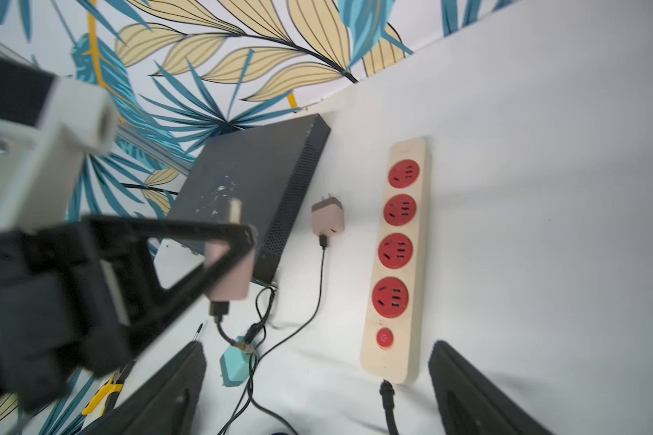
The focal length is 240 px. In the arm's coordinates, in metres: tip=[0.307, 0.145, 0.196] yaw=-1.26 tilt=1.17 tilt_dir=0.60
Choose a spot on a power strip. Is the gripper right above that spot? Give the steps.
Power strip: pixel (390, 351)
Where the gripper would land: (433, 380)
Gap right in the image ≈ -0.025 m
Gap up in the image ≈ 0.021 m
Image right, in the arm's axes = (cos(yaw), sin(yaw)) = (cos(-1.26), sin(-1.26)) = (0.306, -0.952)
Image up, in the arm's axes = (-sin(yaw), cos(yaw)) = (0.952, 0.306)
Move = gap right × image right + gap up × image up = -0.025 × (0.306, -0.952) + 0.021 × (0.952, 0.306) = (0.012, 0.030) m
New position = tip + move = (0.307, 0.145) + (0.012, 0.030) = (0.319, 0.175) m
Length of the move = √(0.012² + 0.030²) = 0.032 m
Lined up (within 0.02 m)? 0.032 ≥ 0.02, so no
